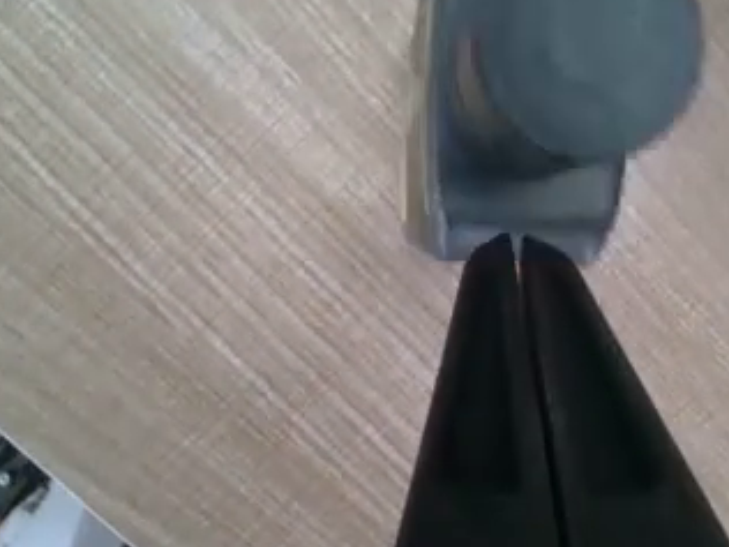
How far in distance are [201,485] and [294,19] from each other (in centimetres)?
14.1

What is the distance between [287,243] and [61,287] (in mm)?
66

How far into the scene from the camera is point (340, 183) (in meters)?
0.227

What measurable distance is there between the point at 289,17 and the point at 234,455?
0.131 meters

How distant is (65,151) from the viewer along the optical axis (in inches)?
8.94

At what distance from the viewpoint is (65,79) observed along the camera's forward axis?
0.226 meters

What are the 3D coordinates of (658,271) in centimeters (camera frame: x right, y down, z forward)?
(9.3, -0.1, 22.8)

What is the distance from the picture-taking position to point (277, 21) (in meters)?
0.225

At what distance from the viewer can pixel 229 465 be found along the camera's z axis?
0.233 meters

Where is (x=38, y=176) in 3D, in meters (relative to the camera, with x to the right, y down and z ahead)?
(-0.091, -0.027, 0.228)

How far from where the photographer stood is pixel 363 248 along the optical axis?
22.8cm

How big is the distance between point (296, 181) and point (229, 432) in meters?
0.078

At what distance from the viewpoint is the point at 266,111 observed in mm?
226

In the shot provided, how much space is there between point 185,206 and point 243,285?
28mm

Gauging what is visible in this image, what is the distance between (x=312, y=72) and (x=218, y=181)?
4.2cm

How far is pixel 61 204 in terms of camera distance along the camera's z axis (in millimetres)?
228

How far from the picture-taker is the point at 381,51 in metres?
0.224

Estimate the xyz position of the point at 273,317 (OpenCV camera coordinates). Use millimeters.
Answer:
(-26, 13, 230)
